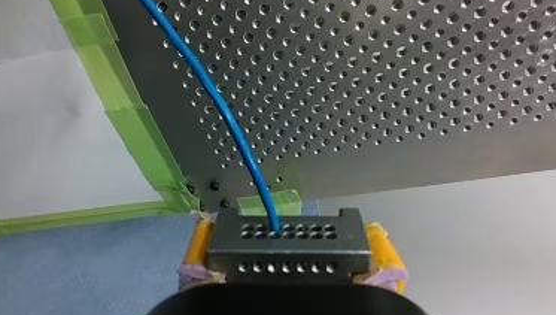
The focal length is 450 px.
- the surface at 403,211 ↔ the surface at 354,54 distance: 19.1 inches
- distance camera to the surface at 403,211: 31.4 inches
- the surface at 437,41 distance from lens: 14.3 inches
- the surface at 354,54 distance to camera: 14.9 inches
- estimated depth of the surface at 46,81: 16.8 inches
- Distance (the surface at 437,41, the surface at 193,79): 8.3 inches
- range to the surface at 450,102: 15.9 inches
